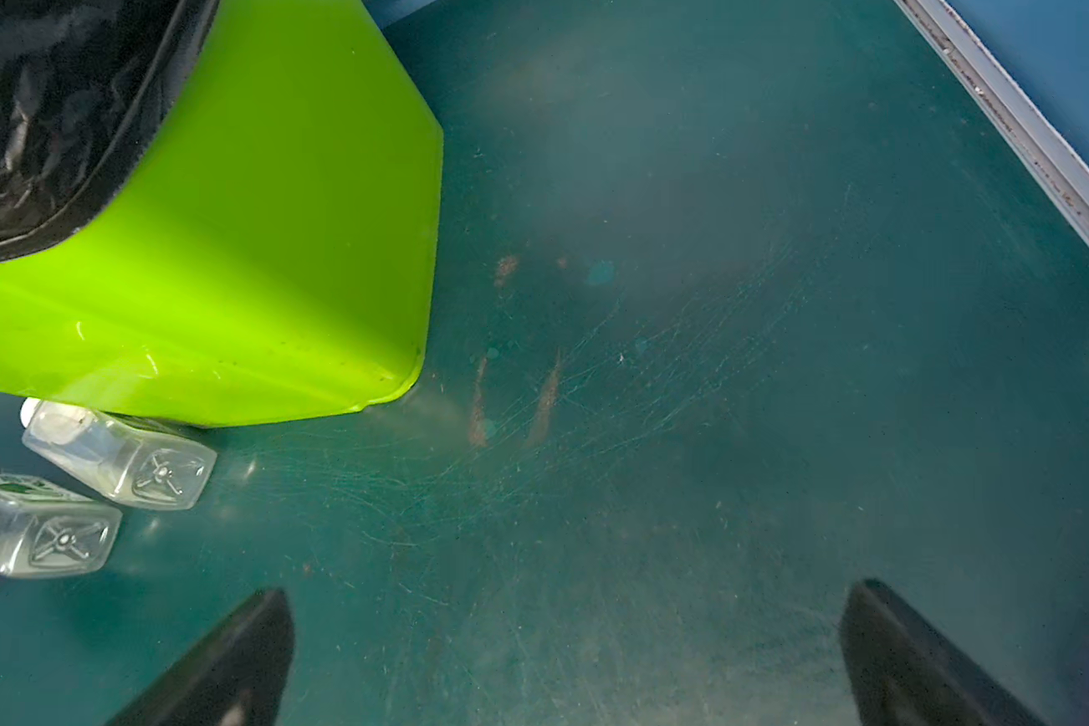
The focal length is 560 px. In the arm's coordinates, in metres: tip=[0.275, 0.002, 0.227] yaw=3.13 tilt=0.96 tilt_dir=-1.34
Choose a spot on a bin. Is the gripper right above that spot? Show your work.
Bin: at (264, 222)
Spot straight below the gripper: (688, 594)
Offset right in the picture ≈ -0.159 m
Offset up in the picture ≈ 0.146 m
Picture right, in the arm's axes = (cos(yaw), sin(yaw)) = (cos(3.13), sin(3.13)) = (-1.000, 0.012)
Picture up, in the arm's axes = (-sin(yaw), cos(yaw)) = (-0.012, -1.000)
Move = offset right × picture right + offset up × picture up = -0.159 × (-1.000, 0.012) + 0.146 × (-0.012, -1.000) = (0.157, -0.148) m
Goal = tip + move = (0.275, 0.002) + (0.157, -0.148) = (0.432, -0.146) m
Distance to move = √(0.157² + (-0.148)²) = 0.216 m
Lined up (within 0.02 m)? 0.216 ≥ 0.02, so no
